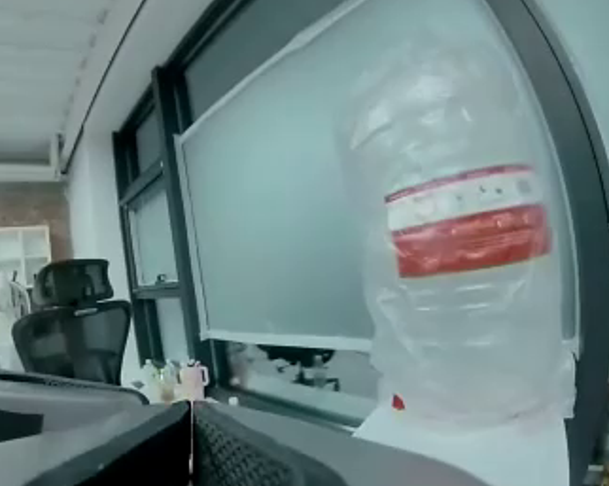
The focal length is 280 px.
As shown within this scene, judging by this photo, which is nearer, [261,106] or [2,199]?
[261,106]

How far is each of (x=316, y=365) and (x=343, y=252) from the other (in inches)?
22.11

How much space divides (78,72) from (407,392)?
2.754 m

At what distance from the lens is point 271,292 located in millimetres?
1276

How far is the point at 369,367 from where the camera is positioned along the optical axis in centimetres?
114.3

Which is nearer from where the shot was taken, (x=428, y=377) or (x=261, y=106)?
(x=428, y=377)

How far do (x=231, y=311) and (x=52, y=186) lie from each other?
2.866 meters

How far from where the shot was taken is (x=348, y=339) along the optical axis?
1065 mm

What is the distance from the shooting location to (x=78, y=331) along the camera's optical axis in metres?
0.784

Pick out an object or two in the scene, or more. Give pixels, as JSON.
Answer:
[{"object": "bottle", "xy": [466, 243]}]

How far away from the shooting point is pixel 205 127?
1492mm

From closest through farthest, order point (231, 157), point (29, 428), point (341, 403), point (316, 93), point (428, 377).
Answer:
point (29, 428) → point (428, 377) → point (316, 93) → point (341, 403) → point (231, 157)

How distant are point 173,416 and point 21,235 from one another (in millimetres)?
3317

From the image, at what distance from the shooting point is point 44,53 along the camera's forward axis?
1.274 metres

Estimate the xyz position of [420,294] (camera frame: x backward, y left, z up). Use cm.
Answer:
(-34.5, -13.7, -5.7)

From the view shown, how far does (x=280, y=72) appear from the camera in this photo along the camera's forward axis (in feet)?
3.830

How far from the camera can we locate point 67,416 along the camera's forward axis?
7.4 centimetres

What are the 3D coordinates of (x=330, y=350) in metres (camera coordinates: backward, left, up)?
(-1.226, -0.126, -0.458)
